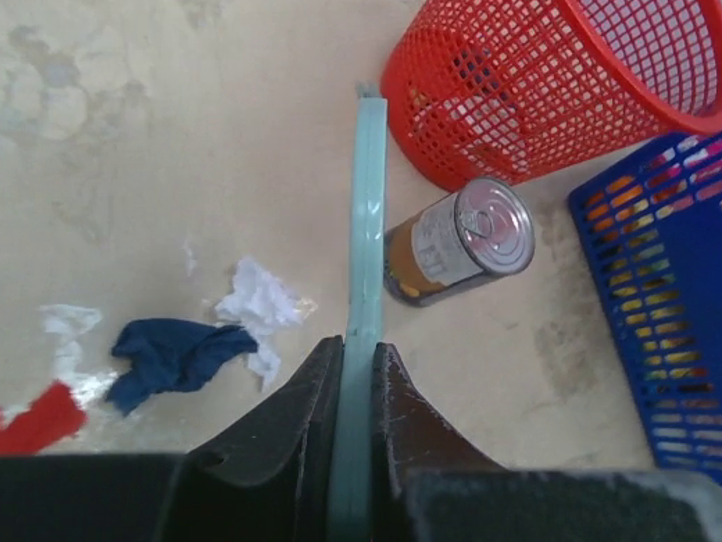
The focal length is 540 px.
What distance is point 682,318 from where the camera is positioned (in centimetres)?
51.2

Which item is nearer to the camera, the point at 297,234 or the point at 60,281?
the point at 60,281

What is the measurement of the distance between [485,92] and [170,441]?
0.33 metres

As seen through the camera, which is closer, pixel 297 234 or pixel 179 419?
pixel 179 419

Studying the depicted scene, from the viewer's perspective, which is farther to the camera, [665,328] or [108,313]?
[665,328]

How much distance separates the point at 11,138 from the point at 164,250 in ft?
0.36

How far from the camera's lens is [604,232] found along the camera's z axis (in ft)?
1.89

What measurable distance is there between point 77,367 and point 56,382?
13 millimetres

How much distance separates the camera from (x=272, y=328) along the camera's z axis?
1.284ft

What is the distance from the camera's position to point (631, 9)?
1.557 ft

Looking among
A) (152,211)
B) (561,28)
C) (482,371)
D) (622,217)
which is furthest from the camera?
(622,217)

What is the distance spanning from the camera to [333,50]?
19.50 inches

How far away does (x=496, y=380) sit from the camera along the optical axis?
0.49m

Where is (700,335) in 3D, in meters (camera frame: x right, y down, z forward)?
(0.325, 0.062, 0.500)

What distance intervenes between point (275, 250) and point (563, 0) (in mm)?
253

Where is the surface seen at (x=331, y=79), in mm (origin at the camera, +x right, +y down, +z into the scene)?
(-26, -171, 485)

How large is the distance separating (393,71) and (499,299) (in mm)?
235

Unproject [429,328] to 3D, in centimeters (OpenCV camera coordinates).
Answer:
(5.9, 4.9, 46.4)

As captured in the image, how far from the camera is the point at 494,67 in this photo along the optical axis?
0.39 meters

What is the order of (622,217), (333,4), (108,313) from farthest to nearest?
(622,217) > (333,4) > (108,313)

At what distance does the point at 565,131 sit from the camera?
38.2 cm

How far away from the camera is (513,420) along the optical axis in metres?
0.48

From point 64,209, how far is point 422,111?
0.28 metres
